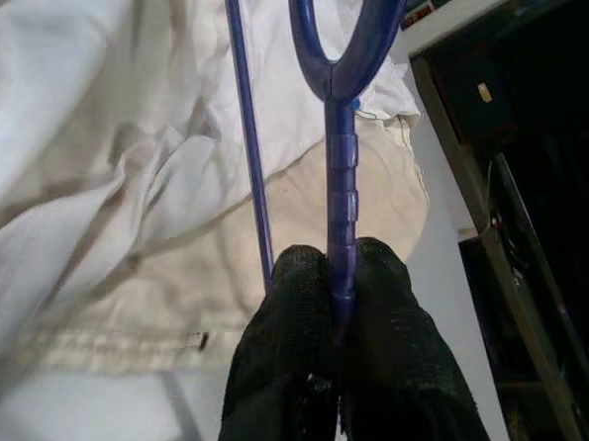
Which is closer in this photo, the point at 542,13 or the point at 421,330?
the point at 421,330

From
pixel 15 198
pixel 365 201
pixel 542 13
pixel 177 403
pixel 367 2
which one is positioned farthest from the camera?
pixel 542 13

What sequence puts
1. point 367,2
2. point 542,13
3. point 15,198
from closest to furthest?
1. point 367,2
2. point 15,198
3. point 542,13

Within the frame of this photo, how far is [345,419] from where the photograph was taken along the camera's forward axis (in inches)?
2.66

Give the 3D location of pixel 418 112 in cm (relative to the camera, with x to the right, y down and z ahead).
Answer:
(12.7, -11.1, 40.9)

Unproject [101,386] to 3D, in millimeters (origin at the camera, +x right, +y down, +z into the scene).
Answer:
(-69, 59, 144)

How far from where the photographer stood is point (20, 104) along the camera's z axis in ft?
0.40

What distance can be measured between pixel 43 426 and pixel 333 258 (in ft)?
0.38

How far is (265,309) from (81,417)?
105mm

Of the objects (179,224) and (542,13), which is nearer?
(179,224)

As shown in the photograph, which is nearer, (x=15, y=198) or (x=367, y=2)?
(x=367, y=2)

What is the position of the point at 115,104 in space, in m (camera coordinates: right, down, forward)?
(-0.072, -0.046, 0.159)

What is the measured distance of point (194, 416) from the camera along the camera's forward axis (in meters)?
0.17

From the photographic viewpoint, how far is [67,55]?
0.459ft

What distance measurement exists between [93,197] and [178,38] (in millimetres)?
104

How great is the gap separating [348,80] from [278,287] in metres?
0.04

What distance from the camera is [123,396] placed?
5.87 inches

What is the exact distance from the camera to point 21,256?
0.12 metres

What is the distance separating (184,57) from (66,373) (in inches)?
5.93

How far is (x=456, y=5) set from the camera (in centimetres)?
106.6

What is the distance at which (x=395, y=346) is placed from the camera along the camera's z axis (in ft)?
0.20

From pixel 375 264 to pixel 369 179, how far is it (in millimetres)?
246

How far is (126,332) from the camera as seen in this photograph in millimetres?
152
